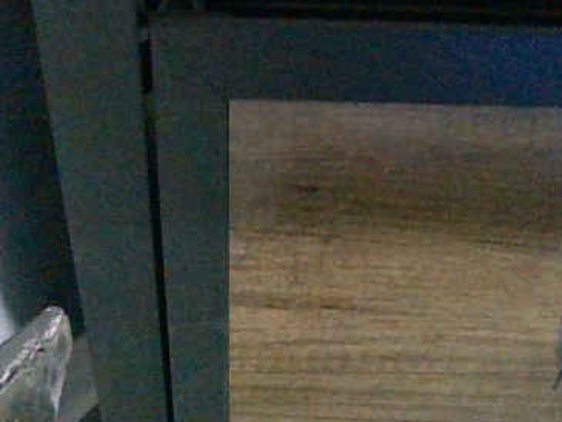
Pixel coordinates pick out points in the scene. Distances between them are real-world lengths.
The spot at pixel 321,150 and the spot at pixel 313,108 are 0.018 m apart.
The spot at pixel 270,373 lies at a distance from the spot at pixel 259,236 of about 0.080 m.
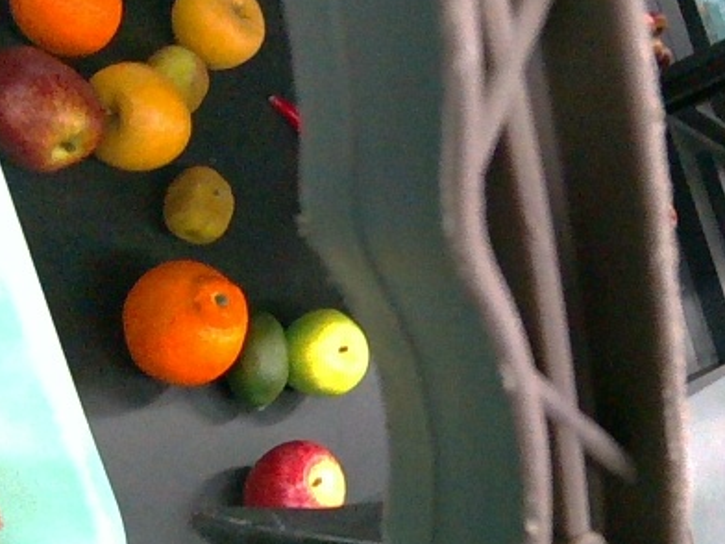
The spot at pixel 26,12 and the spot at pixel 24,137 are 0.109 m apart.
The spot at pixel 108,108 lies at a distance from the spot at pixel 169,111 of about 0.043 m.
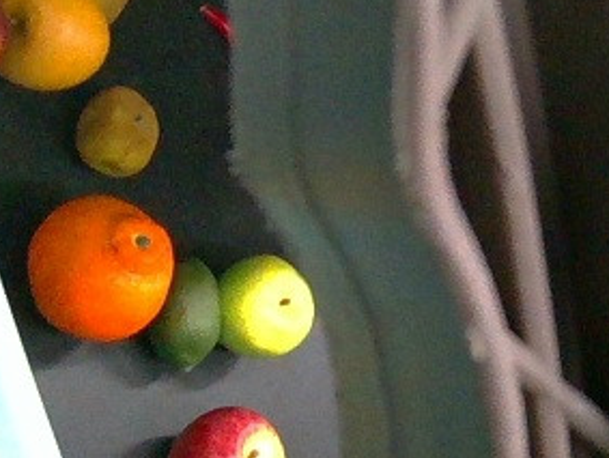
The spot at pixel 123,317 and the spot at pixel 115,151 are 0.134 m apart.
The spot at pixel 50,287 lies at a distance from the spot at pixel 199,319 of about 0.103 m.
